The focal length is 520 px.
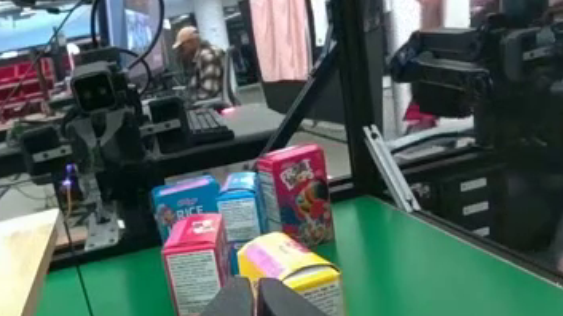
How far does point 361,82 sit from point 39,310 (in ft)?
1.784

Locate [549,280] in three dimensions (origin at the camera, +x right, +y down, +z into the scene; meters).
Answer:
(0.243, 0.114, 0.502)

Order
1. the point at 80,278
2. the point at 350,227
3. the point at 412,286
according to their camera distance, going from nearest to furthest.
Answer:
the point at 412,286 < the point at 80,278 < the point at 350,227

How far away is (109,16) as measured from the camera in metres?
1.150

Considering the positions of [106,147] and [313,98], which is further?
[313,98]

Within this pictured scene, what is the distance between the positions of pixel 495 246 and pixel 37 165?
507 millimetres

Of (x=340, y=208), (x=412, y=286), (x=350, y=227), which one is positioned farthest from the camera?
(x=340, y=208)

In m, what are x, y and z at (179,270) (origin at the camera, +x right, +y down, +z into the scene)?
(-0.078, 0.085, 0.380)

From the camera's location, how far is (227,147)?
1.168 m

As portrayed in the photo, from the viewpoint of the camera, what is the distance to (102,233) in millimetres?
751

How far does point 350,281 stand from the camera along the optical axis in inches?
21.75

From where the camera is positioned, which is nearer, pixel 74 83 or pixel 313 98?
pixel 74 83

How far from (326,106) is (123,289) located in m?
0.451

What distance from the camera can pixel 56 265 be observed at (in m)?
0.703

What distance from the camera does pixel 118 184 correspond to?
71.8 cm

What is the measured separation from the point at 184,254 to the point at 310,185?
0.944 feet

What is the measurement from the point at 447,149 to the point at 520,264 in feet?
1.365

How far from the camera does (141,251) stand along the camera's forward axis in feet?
2.376

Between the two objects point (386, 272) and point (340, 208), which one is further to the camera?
point (340, 208)

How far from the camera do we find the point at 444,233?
2.090 ft

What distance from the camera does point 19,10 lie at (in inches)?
49.16

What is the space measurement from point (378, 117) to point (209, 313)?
2.597 feet

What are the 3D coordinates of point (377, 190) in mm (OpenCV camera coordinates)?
(142, 52, 818)
